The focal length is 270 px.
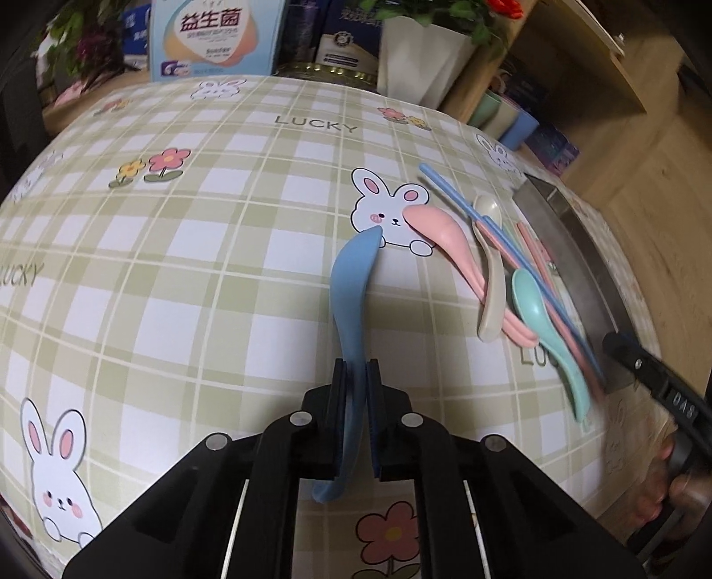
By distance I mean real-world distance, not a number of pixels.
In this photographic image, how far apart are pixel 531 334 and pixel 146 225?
0.287 m

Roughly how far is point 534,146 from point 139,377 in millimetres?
933

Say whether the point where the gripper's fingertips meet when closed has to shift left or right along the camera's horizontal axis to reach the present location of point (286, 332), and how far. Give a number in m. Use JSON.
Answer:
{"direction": "left", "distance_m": 0.035}

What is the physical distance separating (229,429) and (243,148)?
0.739ft

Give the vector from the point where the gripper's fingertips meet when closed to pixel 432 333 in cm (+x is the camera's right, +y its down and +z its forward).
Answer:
(4.9, -1.2, 3.5)

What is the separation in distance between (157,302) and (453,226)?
8.08 inches

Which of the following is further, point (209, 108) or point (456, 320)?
point (209, 108)

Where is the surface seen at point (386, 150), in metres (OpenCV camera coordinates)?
(0.035, -0.156, 0.263)

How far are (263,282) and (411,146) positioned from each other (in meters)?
0.248

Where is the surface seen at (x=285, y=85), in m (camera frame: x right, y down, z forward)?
(-0.102, -0.316, 0.311)

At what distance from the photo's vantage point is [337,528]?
97 mm

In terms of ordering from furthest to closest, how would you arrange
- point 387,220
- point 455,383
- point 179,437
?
point 387,220 → point 455,383 → point 179,437

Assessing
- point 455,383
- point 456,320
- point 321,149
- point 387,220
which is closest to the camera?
point 455,383

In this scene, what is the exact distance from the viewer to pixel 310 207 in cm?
19.0

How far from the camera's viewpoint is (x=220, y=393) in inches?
4.57

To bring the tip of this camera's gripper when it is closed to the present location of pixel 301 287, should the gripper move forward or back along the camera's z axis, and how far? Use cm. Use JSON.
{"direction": "forward", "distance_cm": 2.7}

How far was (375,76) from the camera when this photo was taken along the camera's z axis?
496 mm

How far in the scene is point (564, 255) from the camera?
239 mm

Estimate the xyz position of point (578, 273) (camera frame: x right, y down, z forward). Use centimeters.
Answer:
(24.4, -2.5, 22.3)

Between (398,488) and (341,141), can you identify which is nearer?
(398,488)

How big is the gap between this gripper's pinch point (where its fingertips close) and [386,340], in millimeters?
32

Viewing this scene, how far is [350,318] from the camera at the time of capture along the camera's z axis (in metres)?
0.131

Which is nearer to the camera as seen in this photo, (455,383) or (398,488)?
(398,488)

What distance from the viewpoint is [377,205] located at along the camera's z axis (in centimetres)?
21.0

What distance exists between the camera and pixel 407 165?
0.845 ft

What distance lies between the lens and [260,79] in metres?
0.311

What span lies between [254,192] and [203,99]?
22.6cm
